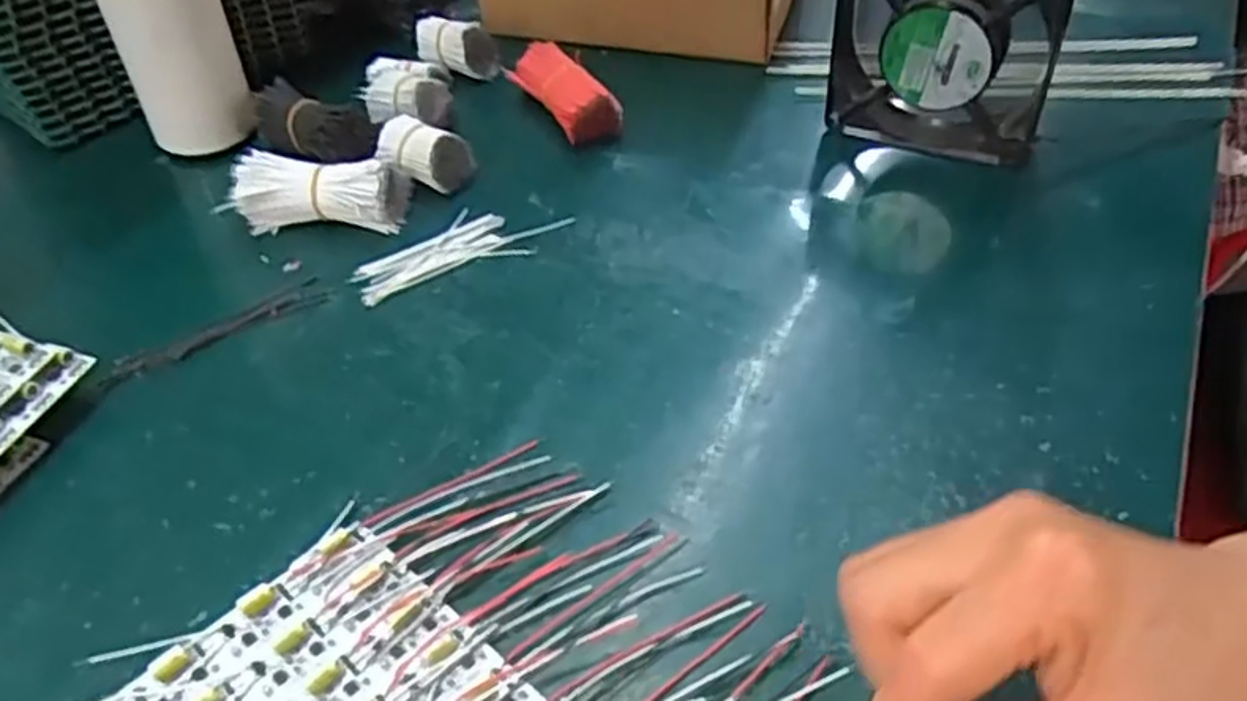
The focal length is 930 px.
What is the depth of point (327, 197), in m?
0.511
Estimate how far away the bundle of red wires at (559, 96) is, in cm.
59.4
